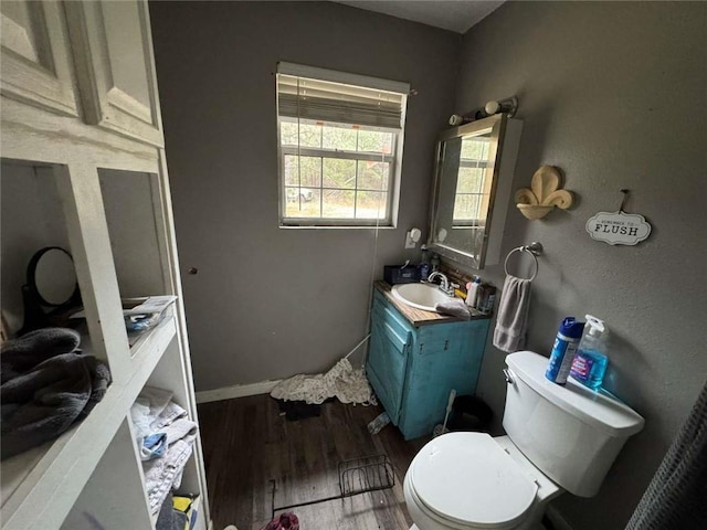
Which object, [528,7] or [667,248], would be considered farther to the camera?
[528,7]

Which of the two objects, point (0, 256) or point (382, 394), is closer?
point (0, 256)

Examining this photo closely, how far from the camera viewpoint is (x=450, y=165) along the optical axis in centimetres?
177

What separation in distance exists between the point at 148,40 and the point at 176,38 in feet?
2.88

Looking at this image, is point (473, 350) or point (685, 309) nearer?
point (685, 309)

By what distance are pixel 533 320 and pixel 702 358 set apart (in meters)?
0.55

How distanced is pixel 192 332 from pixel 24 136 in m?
1.64

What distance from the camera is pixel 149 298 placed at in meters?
0.82

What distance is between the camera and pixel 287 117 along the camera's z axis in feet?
5.33

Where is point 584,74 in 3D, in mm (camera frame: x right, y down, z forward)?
(898, -739, 1104)

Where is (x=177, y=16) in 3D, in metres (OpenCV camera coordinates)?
(-0.85, -1.20, 1.37)

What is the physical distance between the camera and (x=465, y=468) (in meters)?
1.07

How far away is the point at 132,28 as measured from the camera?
66 centimetres

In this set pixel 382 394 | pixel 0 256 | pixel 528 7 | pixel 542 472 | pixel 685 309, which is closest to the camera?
pixel 0 256

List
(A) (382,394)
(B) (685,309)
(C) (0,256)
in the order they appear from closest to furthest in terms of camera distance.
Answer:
(C) (0,256)
(B) (685,309)
(A) (382,394)

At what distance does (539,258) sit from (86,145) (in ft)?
5.14

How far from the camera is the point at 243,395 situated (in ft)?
6.53

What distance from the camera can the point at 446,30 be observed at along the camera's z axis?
1.73m

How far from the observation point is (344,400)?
1.97 meters

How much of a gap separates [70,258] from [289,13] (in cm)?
155

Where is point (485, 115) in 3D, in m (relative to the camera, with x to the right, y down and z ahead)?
(0.69, -0.79, 1.49)

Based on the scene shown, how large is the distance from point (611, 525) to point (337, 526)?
3.54 feet

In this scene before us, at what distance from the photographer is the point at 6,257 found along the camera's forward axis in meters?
0.58
